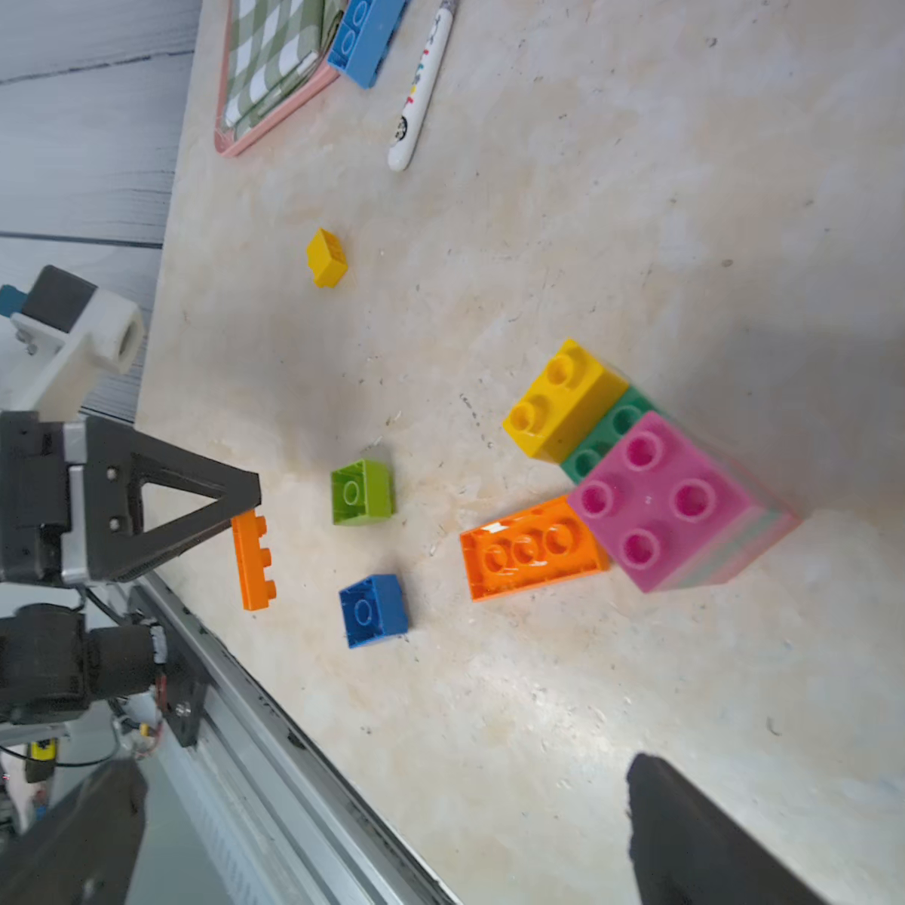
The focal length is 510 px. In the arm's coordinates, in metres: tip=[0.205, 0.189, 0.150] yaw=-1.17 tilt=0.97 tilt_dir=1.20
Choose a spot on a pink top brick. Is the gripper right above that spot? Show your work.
Pink top brick: at (660, 504)
Going straight down, the gripper lands at: (659, 671)
Gap right in the image ≈ 0.030 m
Gap up in the image ≈ 0.049 m
Image right, in the arm's axes = (cos(yaw), sin(yaw)) = (cos(-1.17), sin(-1.17)) = (0.390, -0.921)
Image up, in the arm's axes = (-sin(yaw), cos(yaw)) = (0.921, 0.390)
Move = gap right × image right + gap up × image up = 0.030 × (0.390, -0.921) + 0.049 × (0.921, 0.390) = (0.057, -0.009) m
Target = tip + move = (0.205, 0.189) + (0.057, -0.009) = (0.262, 0.180) m
Length of the move = √(0.057² + (-0.009)²) = 0.058 m
Lined up (within 0.02 m)? 0.058 ≥ 0.02, so no
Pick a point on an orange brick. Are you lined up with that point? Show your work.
Orange brick: at (534, 548)
Going straight down, the gripper lands at: (659, 671)
Gap right in the image ≈ -0.045 m
Gap up in the image ≈ 0.042 m
Image right, in the arm's axes = (cos(yaw), sin(yaw)) = (cos(-1.17), sin(-1.17)) = (0.390, -0.921)
Image up, in the arm's axes = (-sin(yaw), cos(yaw)) = (0.921, 0.390)
Move = gap right × image right + gap up × image up = -0.045 × (0.390, -0.921) + 0.042 × (0.921, 0.390) = (0.021, 0.058) m
Target = tip + move = (0.205, 0.189) + (0.021, 0.058) = (0.226, 0.247) m
Length of the move = √(0.021² + 0.058²) = 0.062 m
Lined up (within 0.02 m)? 0.062 ≥ 0.02, so no
